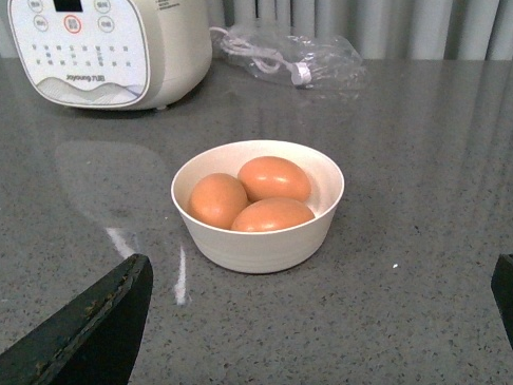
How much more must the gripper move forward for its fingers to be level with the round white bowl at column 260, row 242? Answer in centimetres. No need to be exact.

12cm

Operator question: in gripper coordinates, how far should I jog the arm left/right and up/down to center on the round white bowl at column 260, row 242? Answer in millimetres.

21mm to the left / 92mm down

